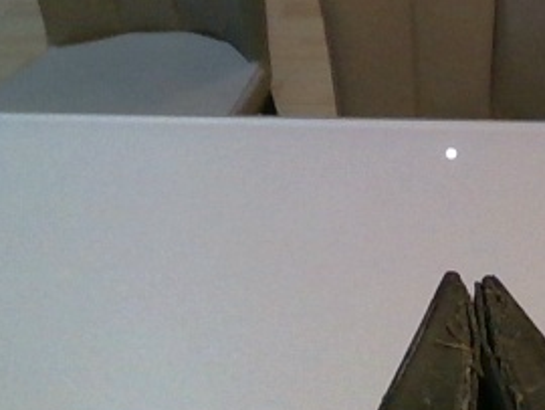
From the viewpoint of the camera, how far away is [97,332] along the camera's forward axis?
0.611 metres

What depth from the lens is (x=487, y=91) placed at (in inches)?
44.36

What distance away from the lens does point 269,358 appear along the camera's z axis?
57.0cm

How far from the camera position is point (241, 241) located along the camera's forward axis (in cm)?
67.6

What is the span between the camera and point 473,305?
0.300ft
